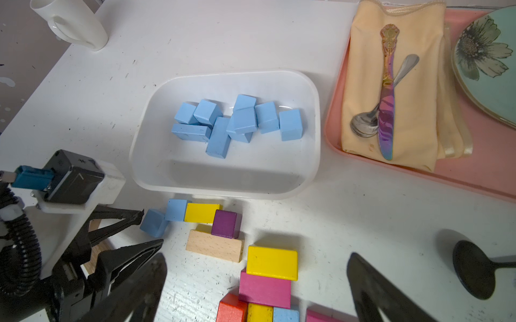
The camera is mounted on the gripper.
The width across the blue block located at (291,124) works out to 3.0 cm.
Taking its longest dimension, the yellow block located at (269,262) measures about 5.6 cm.
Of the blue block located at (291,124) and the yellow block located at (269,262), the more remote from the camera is the blue block.
